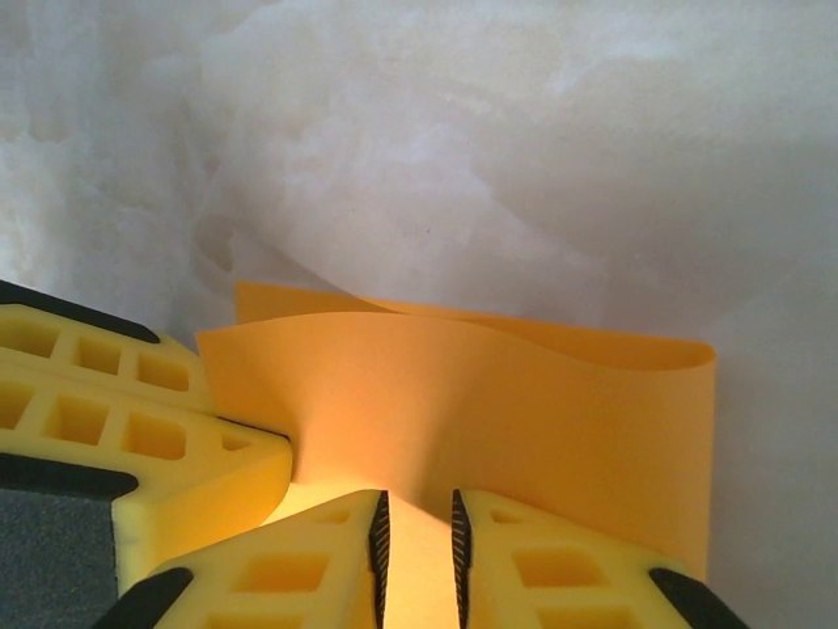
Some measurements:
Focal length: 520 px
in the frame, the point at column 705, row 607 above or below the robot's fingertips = below
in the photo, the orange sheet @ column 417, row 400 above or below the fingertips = above
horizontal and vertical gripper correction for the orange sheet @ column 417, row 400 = 1 millimeter left, then 18 millimeters up
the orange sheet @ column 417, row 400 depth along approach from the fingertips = 10 millimeters
